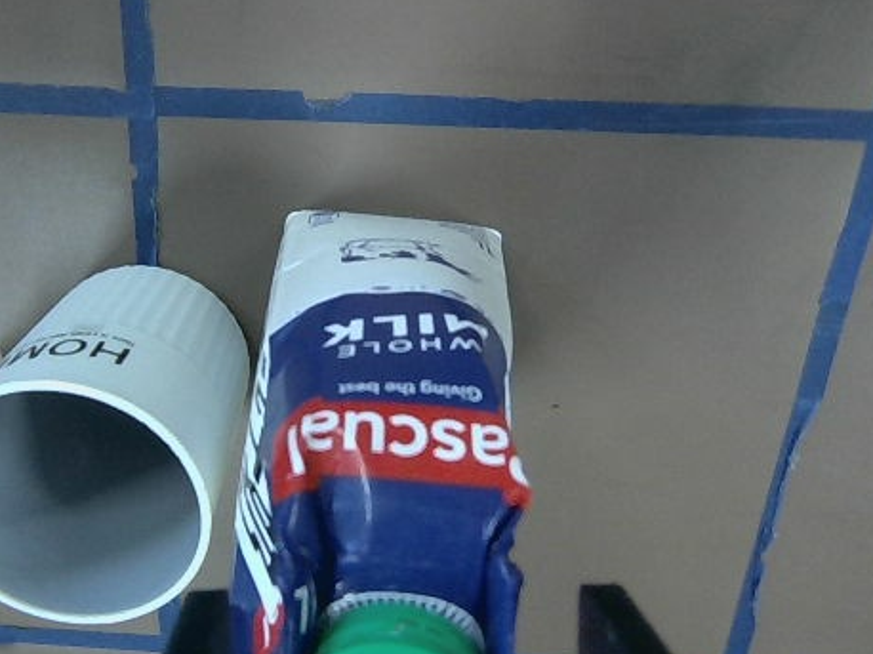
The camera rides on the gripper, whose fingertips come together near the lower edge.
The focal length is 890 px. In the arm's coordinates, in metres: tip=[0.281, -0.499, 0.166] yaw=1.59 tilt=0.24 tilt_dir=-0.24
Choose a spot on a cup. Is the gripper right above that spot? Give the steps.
Cup: at (63, 481)
Where the gripper would land: (402, 629)
Gap right in the image ≈ -0.117 m
Gap up in the image ≈ -0.049 m, after correcting for the viewing angle (in raw pixels, the point is above the landing spot)
Image right, in the arm's axes = (cos(yaw), sin(yaw)) = (cos(1.59), sin(1.59)) = (-0.019, 1.000)
Image up, in the arm's axes = (-sin(yaw), cos(yaw)) = (-1.000, -0.019)
Move = gap right * image right + gap up * image up = -0.117 * (-0.019, 1.000) + (-0.049) * (-1.000, -0.019) = (0.051, -0.116) m
Goal = tip + move = (0.281, -0.499) + (0.051, -0.116) = (0.332, -0.615) m
Length of the move = sqrt(0.051^2 + (-0.116)^2) = 0.127 m
Lined up (within 0.02 m)? 0.127 >= 0.02, so no
